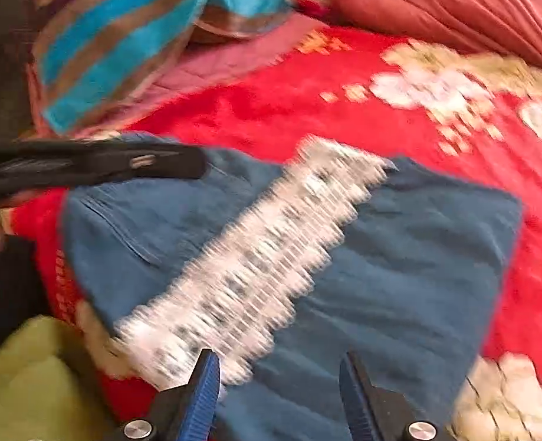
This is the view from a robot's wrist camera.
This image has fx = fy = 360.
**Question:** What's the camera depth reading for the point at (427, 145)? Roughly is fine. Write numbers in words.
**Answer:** three hundred fifteen millimetres

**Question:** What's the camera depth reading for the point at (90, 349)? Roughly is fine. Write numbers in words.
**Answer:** two hundred sixteen millimetres

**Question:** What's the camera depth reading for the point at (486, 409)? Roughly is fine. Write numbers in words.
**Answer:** one hundred twenty-five millimetres

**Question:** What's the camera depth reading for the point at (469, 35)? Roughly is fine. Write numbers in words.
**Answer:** five hundred fifty-four millimetres

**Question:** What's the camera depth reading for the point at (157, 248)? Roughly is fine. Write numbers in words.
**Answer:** two hundred forty-four millimetres

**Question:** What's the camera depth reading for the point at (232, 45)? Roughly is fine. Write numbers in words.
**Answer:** six hundred fifty millimetres

